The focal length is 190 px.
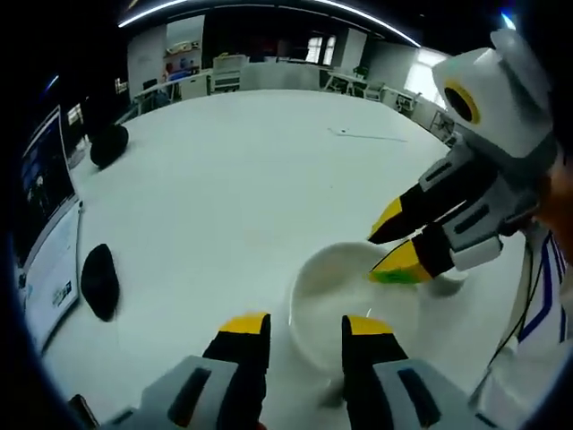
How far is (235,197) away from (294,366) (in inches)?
8.45

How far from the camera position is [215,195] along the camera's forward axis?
0.242 metres

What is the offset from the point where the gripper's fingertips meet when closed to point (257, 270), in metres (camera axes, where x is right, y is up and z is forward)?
(-0.043, 0.009, 0.062)

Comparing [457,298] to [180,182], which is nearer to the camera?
[457,298]

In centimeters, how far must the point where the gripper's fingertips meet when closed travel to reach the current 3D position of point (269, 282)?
6.4

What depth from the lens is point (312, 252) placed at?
209 millimetres

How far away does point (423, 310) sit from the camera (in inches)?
7.01

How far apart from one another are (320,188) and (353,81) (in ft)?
13.356

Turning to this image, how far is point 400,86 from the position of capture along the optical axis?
12.079 feet

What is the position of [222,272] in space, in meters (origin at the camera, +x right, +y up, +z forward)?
(-0.081, -0.044, 0.179)

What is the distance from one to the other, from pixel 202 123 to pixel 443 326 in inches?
25.83

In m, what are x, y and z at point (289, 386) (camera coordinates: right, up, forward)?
(-0.010, -0.134, 0.121)

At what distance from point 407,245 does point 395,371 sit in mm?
82

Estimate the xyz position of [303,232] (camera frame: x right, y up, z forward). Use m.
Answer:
(0.002, -0.003, 0.225)

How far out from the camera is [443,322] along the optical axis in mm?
168

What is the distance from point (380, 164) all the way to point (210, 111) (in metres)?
0.530

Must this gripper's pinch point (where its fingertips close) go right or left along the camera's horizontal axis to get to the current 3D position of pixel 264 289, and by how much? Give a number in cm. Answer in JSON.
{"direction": "left", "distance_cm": 3.3}

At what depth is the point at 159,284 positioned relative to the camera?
0.155 meters

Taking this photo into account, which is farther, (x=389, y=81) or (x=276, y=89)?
(x=389, y=81)

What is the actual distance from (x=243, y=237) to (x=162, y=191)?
17.1 centimetres

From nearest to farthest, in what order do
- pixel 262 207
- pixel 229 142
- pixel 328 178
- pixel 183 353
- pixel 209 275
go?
pixel 183 353 < pixel 209 275 < pixel 262 207 < pixel 328 178 < pixel 229 142

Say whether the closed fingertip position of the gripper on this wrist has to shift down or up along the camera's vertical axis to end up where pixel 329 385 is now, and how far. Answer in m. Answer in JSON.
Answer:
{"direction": "down", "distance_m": 0.087}

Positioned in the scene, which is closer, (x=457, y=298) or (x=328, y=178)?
(x=457, y=298)

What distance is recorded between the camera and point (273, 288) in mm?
178

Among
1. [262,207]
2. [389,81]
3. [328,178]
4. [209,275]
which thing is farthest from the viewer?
[389,81]

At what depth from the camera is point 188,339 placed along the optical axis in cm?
13.1

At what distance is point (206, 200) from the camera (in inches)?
9.28
